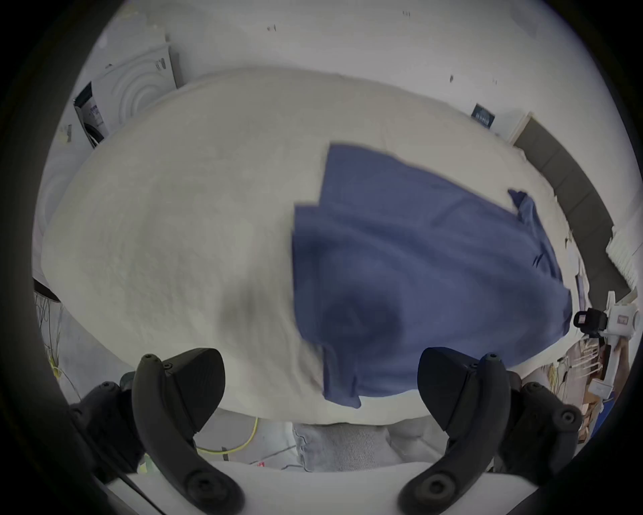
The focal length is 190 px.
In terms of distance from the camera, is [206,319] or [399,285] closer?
[206,319]

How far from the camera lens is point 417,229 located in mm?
228

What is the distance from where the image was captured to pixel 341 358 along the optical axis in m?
0.164

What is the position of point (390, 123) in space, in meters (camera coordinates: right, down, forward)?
(0.163, -0.323, 0.362)

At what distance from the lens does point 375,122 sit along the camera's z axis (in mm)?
348

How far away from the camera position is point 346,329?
0.565 ft

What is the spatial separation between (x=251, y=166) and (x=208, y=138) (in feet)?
0.479

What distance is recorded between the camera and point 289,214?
0.209m

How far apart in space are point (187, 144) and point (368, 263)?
375 millimetres

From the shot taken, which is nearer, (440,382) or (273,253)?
(440,382)

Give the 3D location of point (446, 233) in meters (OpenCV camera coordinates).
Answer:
(0.179, -0.035, 0.235)

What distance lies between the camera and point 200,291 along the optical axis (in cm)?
16.0

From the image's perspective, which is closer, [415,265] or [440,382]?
[440,382]

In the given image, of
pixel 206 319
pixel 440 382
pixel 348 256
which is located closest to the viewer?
pixel 440 382

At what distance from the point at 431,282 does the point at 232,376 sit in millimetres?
242

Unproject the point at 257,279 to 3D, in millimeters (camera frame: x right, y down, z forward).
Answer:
(-62, 20, 175)

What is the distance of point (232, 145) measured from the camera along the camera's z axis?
25.6 cm

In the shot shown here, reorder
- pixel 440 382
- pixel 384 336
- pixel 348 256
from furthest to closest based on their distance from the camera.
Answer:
pixel 348 256, pixel 384 336, pixel 440 382

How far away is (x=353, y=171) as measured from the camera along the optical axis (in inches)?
9.98

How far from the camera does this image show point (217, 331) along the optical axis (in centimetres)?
15.1

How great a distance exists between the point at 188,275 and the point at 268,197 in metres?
0.127

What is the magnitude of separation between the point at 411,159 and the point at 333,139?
14.8cm

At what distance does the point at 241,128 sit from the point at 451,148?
50.4 cm
